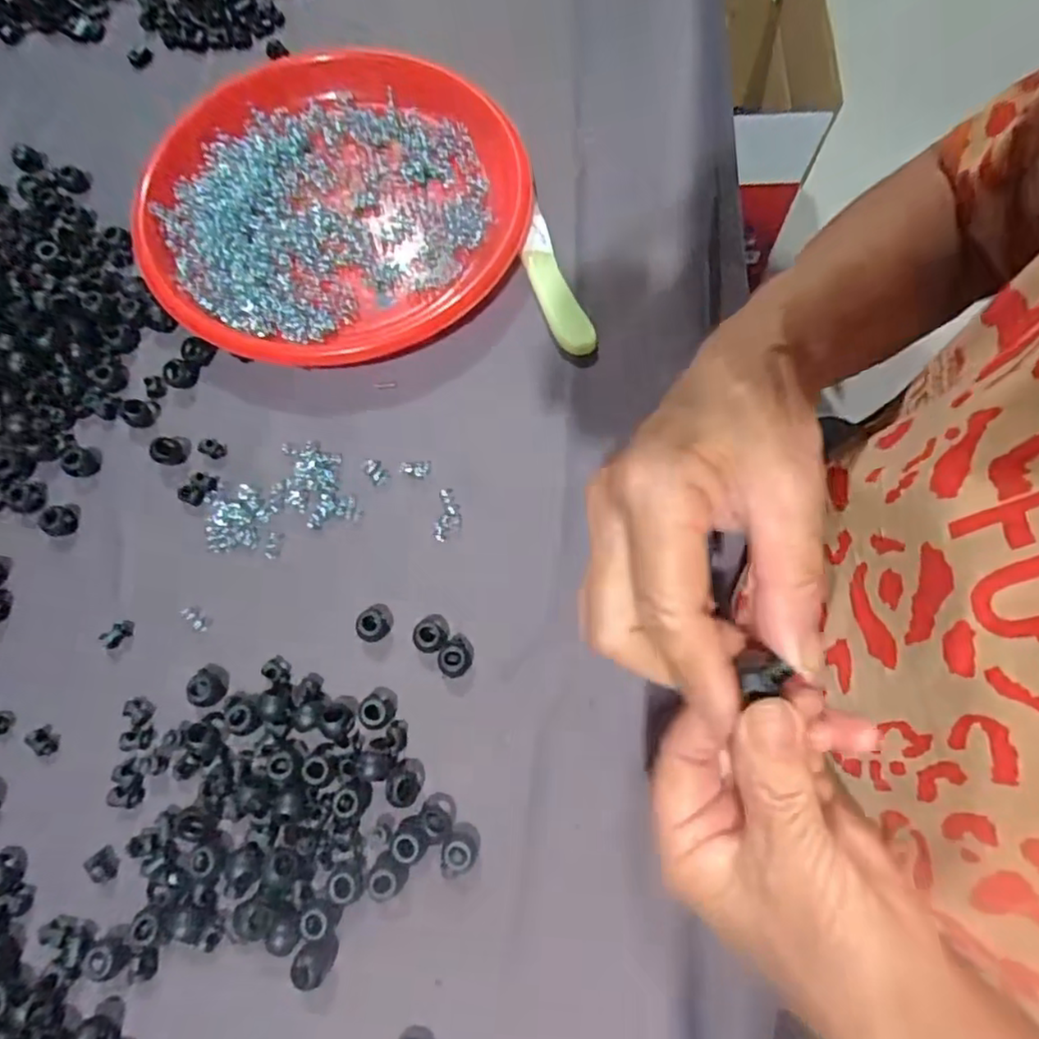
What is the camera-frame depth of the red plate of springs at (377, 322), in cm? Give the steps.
Edge pixels: (132, 206), (534, 206)
Actual size parallel to the image plane ≈ 24.3 cm
Size in pixels = 534 − 132 = 402 px
Focal length ≈ 650 px
Depth = focal length × actual size ÷ size in pixels = 650 × 24.3 ÷ 402 = 39.3 cm
